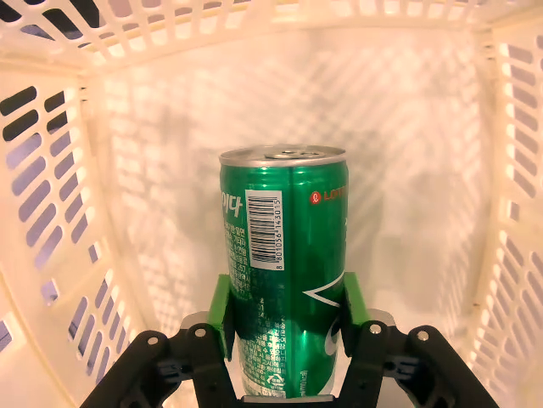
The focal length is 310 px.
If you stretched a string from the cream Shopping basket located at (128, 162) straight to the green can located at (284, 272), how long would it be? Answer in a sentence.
It comes to 110 mm.
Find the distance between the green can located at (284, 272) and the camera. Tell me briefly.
111 mm or so.
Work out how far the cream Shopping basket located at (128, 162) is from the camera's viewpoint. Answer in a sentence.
It's roughly 161 mm from the lens.
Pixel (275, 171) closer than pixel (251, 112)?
yes
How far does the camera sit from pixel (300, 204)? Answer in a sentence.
Pixel (300, 204) sits about 105 mm away.
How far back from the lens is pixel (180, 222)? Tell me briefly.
Roughly 170 mm from the viewpoint.
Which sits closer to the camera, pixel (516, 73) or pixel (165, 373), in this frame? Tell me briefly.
Pixel (165, 373), by the look of it.
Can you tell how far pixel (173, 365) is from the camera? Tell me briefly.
Roughly 91 mm from the viewpoint.
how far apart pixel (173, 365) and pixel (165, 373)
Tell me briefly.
Around 4 mm.
